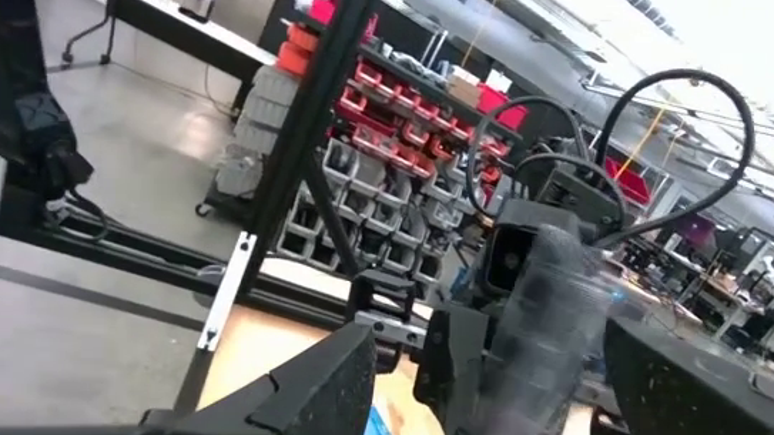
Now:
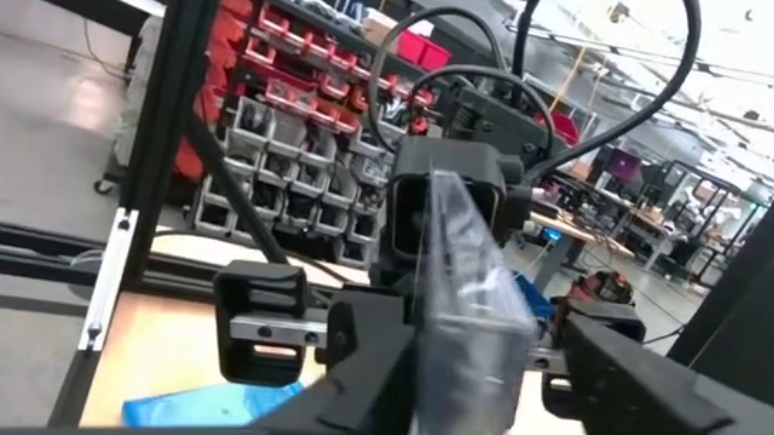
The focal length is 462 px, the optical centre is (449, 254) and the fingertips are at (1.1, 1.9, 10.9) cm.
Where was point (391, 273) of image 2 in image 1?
[480, 298]
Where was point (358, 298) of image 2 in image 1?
[456, 310]
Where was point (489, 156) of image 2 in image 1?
[572, 220]
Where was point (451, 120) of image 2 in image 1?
[541, 185]
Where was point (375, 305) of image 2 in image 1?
[467, 318]
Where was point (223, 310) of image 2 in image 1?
[353, 304]
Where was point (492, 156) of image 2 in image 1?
[574, 221]
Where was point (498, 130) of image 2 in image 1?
[581, 204]
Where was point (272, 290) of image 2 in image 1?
[389, 297]
